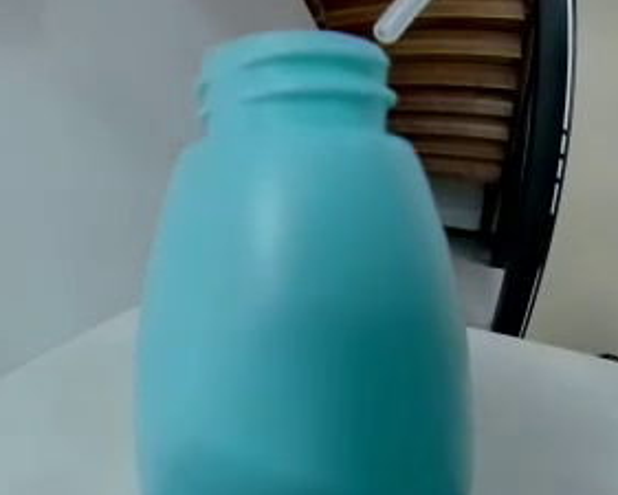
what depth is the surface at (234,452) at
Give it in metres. 0.053 metres
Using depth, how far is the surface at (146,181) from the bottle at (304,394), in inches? 45.5 inches
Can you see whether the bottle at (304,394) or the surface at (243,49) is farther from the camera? the surface at (243,49)
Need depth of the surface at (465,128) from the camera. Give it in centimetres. 253.1 centimetres
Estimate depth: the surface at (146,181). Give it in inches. 41.5 inches
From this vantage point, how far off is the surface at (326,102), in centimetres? 7.1 centimetres
